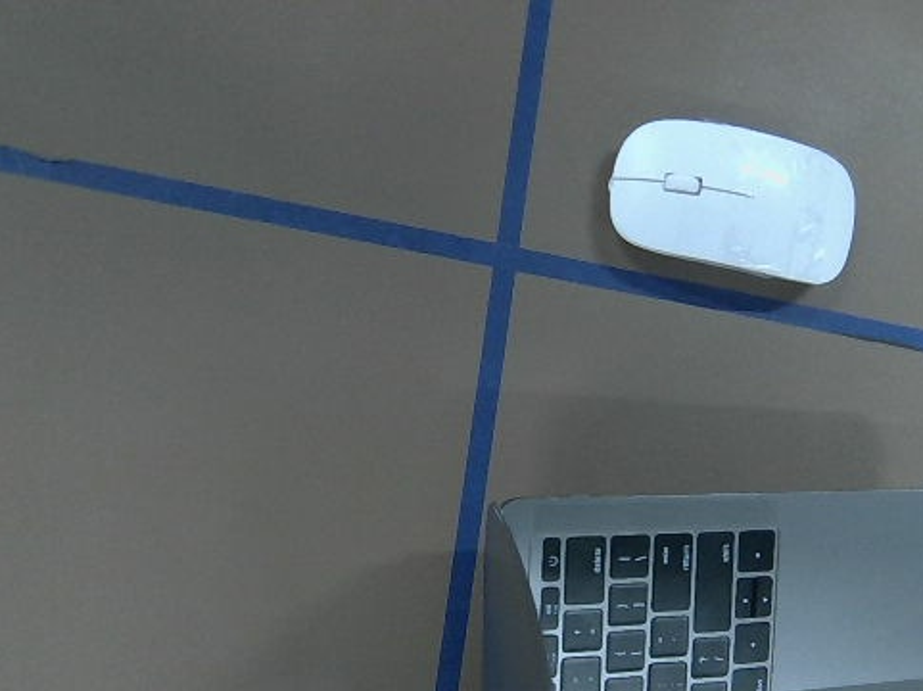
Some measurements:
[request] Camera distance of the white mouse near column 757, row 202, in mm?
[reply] Around 373 millimetres
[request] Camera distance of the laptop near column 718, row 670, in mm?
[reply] Around 338 millimetres
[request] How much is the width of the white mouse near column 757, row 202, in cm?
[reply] Around 5.8 centimetres
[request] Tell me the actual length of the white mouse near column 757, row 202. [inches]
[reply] Around 4.3 inches
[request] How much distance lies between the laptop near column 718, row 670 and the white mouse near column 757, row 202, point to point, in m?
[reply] Around 0.193 metres
